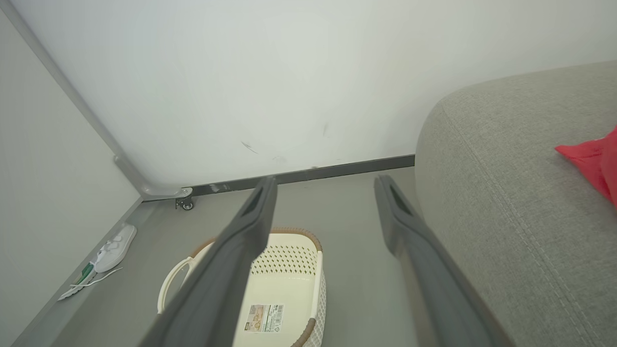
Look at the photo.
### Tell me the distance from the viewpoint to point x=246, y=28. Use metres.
0.572

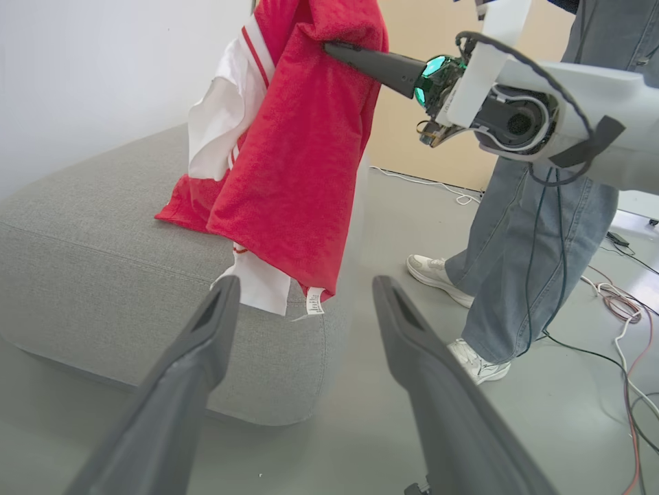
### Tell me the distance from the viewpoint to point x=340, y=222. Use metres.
0.297

